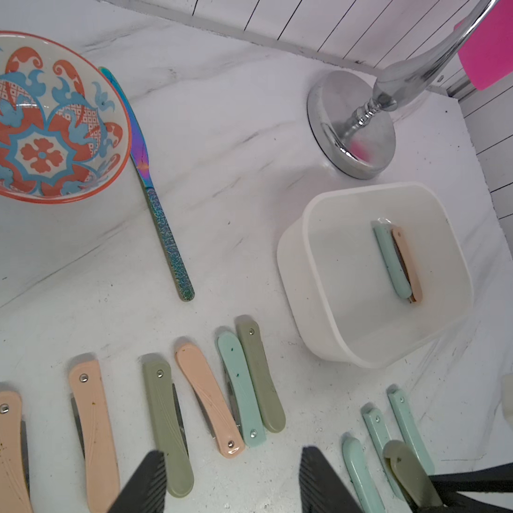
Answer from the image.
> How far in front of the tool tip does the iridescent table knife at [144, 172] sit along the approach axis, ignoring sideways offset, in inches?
To be level with the iridescent table knife at [144, 172], the gripper must still advance 9.7 inches.
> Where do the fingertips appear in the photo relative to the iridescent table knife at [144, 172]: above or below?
The fingertips appear below the iridescent table knife at [144, 172] in the photo.
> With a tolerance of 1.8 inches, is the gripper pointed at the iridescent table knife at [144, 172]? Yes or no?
No
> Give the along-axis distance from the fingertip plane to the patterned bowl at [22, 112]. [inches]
To be level with the patterned bowl at [22, 112], the gripper must still advance 8.6 inches.
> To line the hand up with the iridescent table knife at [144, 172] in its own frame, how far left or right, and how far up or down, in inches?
The alignment correction needed for the iridescent table knife at [144, 172] in the gripper frame is 2.8 inches to the left and 1.6 inches up.
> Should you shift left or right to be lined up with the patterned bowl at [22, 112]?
To bring the tool in line with the patterned bowl at [22, 112], nudge it left.
